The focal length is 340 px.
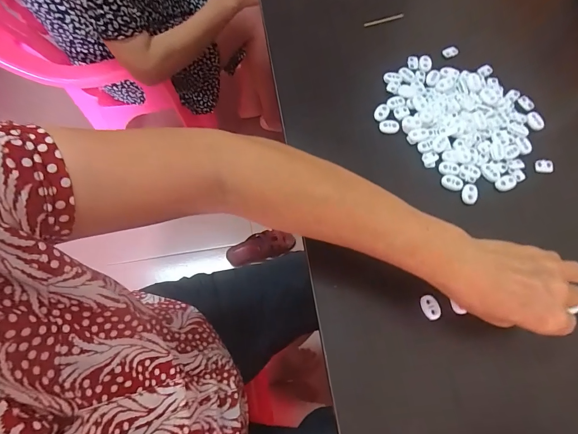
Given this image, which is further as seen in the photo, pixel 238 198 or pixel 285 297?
pixel 285 297

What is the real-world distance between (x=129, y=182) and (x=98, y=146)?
31 millimetres

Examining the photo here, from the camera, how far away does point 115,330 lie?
0.252 m

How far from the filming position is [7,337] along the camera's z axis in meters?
0.184

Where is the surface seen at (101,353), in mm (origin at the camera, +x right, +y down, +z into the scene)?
(-131, 96, 234)

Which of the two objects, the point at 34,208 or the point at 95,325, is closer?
the point at 34,208

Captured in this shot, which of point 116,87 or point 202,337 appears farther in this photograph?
point 116,87

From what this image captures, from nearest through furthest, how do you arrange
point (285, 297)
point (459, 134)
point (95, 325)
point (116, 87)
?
point (95, 325)
point (459, 134)
point (285, 297)
point (116, 87)

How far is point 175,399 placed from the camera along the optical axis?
280mm

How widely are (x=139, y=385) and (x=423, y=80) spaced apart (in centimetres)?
45.0

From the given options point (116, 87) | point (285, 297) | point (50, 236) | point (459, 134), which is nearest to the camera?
point (50, 236)

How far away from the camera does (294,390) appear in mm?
774

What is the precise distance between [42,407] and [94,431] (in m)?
0.047

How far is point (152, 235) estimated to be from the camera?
1.086 metres

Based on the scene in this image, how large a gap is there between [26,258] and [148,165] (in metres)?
0.095

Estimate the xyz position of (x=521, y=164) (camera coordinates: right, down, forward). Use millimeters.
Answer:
(262, -59, 384)

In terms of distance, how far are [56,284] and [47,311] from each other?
2.4 cm

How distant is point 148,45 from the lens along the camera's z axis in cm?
67.8

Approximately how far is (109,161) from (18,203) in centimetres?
6.4

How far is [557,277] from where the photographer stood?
10.12 inches

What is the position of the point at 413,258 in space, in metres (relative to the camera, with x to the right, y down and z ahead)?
(0.095, 0.032, 0.259)

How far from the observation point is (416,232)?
0.257 metres

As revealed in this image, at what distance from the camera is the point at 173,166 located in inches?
9.83
